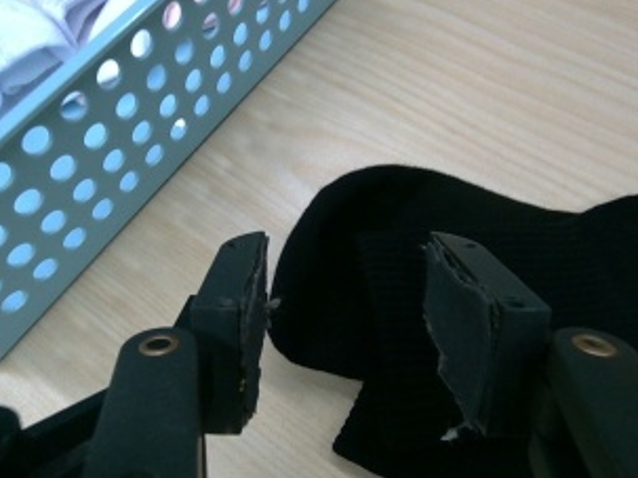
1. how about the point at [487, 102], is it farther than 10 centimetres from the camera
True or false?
True
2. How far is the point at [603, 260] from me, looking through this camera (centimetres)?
The depth is 18.3 centimetres.
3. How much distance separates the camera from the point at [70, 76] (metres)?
Maybe 0.125 metres.
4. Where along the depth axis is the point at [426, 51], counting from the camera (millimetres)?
The depth is 236 millimetres.
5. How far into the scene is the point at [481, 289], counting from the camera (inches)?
3.1 inches or so.
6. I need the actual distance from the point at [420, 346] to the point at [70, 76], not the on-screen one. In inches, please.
About 5.5 inches, straight-line.
